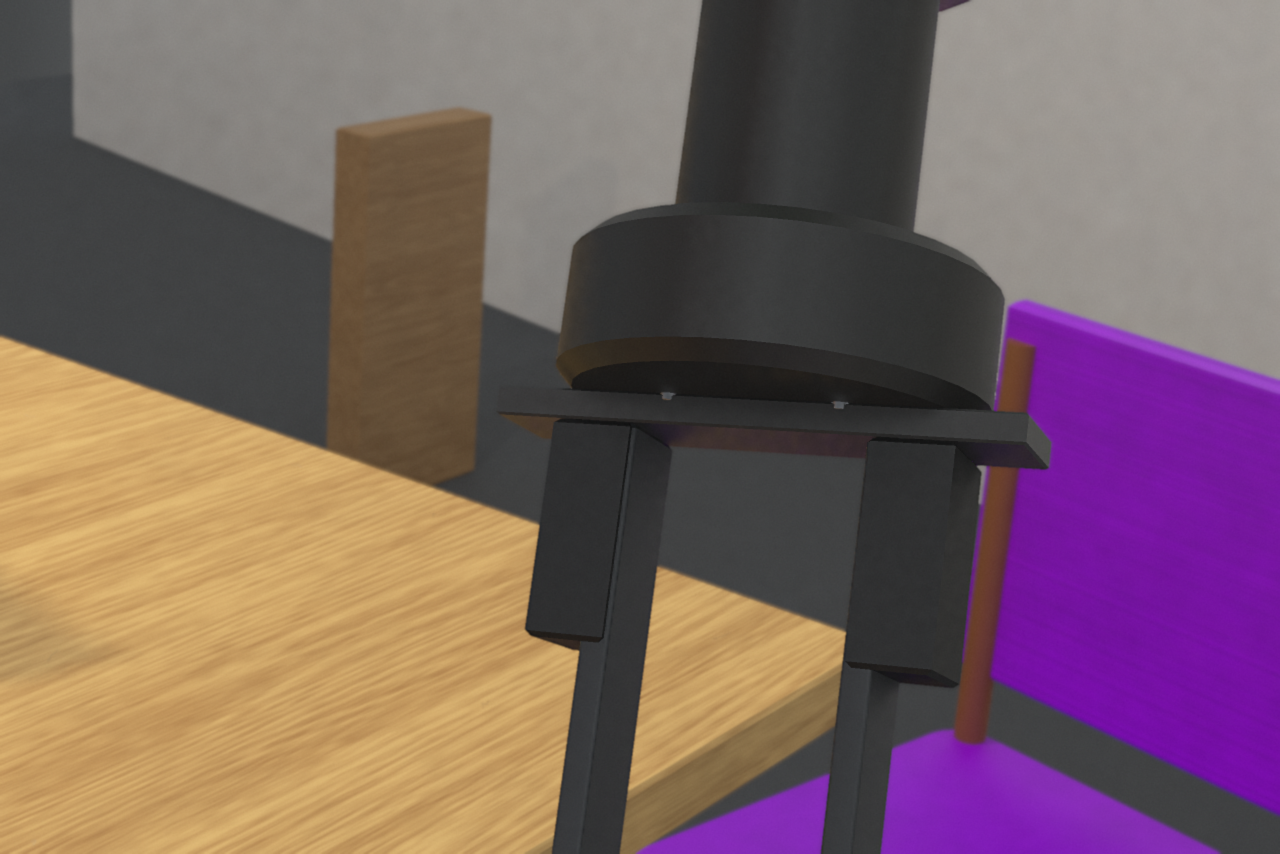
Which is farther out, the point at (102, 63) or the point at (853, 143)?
Farther: the point at (102, 63)
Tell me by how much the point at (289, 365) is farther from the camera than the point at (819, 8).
379.4 centimeters.
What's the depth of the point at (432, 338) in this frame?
I'd estimate 354.9 centimeters.
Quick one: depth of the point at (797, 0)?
Estimated at 41.2 centimeters.
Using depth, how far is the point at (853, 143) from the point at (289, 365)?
They're about 386.4 centimeters apart.
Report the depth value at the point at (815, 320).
I'd say 38.0 centimeters.
